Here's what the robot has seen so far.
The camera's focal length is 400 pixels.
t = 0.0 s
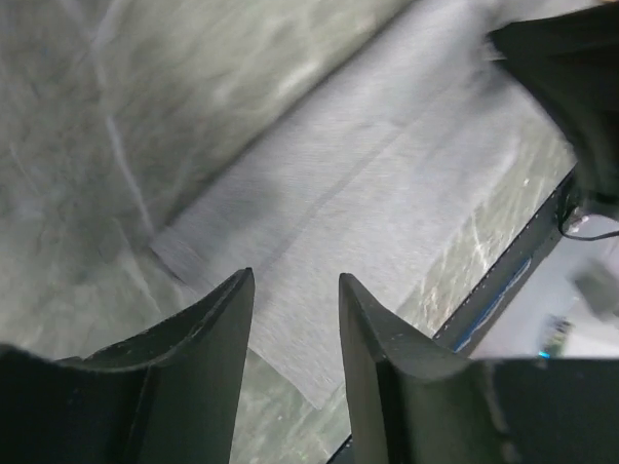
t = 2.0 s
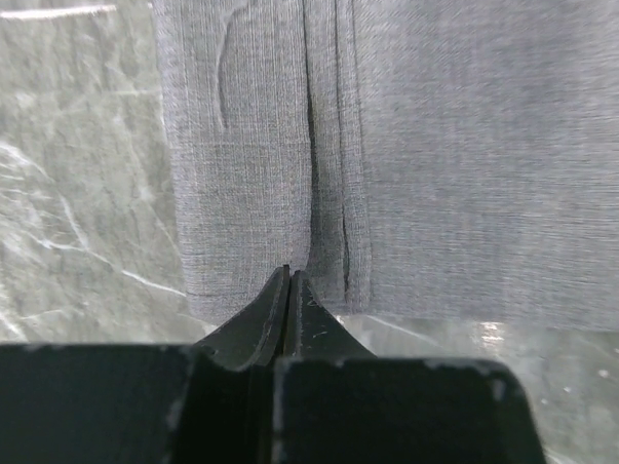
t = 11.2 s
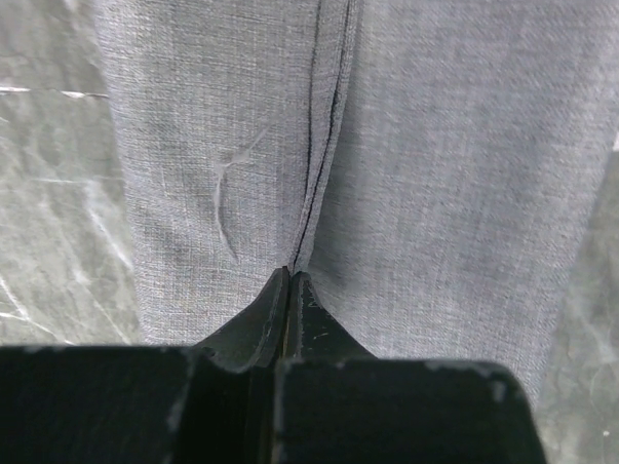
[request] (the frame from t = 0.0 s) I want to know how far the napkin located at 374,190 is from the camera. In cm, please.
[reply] 23.6 cm from the camera.
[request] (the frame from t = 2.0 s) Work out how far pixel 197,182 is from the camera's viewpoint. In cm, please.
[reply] 16.6 cm, roughly.
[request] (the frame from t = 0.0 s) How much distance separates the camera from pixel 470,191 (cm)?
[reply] Pixel 470,191 sits about 31.3 cm away.
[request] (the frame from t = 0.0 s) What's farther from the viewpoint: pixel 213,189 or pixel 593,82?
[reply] Pixel 593,82 sits farther back.
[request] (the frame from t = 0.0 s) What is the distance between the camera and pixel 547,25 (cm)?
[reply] 22.0 cm.
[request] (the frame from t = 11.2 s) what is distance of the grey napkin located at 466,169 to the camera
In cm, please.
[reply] Its depth is about 13.6 cm.
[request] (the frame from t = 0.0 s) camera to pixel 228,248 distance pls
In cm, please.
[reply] Approximately 18.4 cm.
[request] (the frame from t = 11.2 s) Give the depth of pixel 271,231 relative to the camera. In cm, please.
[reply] It's 15.3 cm away.
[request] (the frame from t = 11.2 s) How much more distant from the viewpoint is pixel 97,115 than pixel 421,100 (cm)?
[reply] Roughly 2.5 cm.
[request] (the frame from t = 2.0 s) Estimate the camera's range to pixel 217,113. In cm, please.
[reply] Depth: 16.0 cm.
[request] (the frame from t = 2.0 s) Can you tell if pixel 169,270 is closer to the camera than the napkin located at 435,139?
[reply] no
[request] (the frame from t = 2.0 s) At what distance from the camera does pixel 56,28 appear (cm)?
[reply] About 18.2 cm from the camera.
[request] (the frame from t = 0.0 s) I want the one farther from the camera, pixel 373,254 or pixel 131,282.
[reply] Farther: pixel 373,254
